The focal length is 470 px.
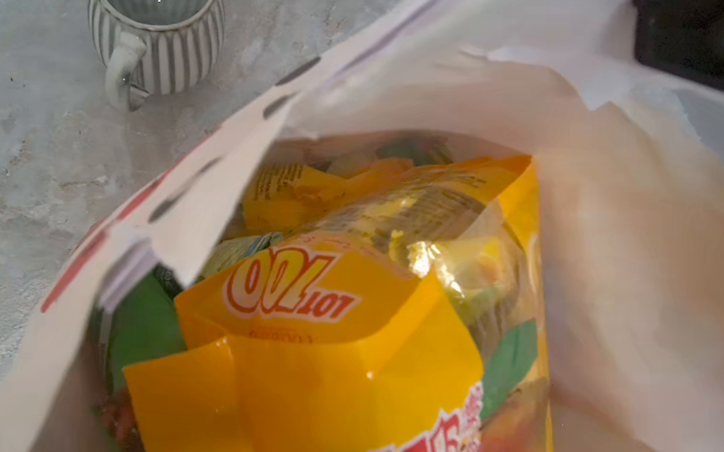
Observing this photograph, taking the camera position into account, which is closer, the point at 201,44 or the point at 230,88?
the point at 201,44

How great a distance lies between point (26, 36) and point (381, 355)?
1.316 ft

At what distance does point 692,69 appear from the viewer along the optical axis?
11.9 centimetres

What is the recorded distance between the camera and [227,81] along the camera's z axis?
15.47 inches

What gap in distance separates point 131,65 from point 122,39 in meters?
0.016

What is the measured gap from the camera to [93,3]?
0.298 meters

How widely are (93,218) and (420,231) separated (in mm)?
277

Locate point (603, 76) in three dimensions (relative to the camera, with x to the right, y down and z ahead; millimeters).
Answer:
(59, -35, 139)

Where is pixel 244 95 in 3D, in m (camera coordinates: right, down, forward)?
(-0.104, -0.104, 0.396)

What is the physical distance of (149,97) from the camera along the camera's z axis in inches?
14.04

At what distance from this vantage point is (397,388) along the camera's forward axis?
0.097 meters

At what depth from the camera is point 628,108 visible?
0.154 meters

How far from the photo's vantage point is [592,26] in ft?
0.409

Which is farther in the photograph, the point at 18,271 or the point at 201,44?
the point at 201,44

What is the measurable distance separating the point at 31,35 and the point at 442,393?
1.339ft

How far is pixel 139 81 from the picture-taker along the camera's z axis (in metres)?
0.327

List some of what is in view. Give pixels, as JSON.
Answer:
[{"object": "top yellow-orange packet", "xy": [306, 393]}]

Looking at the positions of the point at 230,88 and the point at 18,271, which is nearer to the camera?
the point at 18,271
